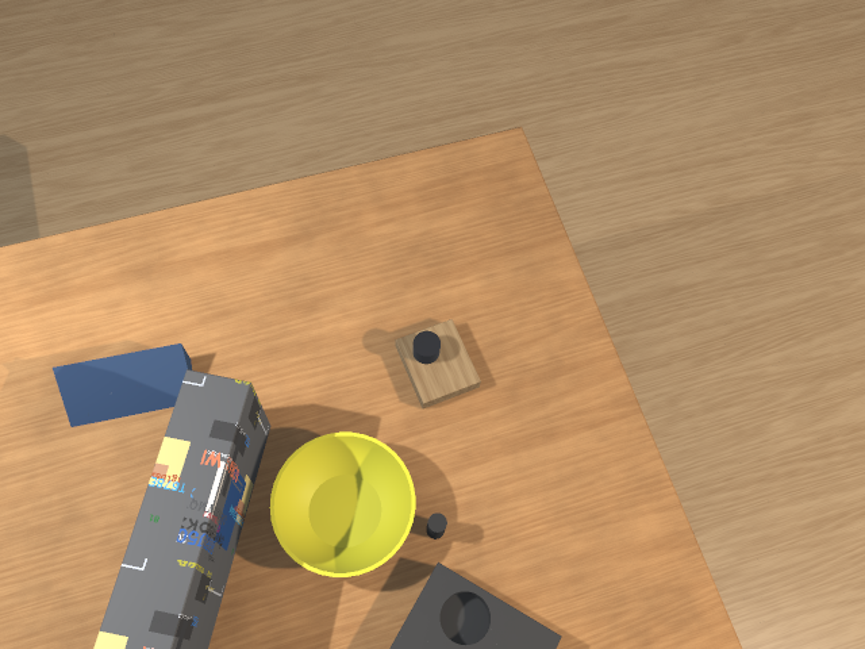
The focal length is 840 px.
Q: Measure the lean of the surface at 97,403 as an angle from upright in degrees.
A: 47
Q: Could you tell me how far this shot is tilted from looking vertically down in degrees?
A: 24
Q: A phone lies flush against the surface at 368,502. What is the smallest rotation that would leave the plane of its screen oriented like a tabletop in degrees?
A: 0
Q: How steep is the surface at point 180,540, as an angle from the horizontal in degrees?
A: 0
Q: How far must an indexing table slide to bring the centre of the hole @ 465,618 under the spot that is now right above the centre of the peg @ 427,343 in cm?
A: 21.8
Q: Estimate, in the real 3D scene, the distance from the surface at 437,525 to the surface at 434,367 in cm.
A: 13.7
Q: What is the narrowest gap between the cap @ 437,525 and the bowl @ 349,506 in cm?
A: 1.2
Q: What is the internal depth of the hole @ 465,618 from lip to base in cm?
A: 1.5
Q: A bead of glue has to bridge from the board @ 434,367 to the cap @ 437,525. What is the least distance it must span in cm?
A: 9.4
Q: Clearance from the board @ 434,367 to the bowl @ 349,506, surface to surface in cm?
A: 5.5
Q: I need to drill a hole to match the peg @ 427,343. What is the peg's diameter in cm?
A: 2.3
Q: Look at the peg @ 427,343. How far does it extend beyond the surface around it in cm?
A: 1.8
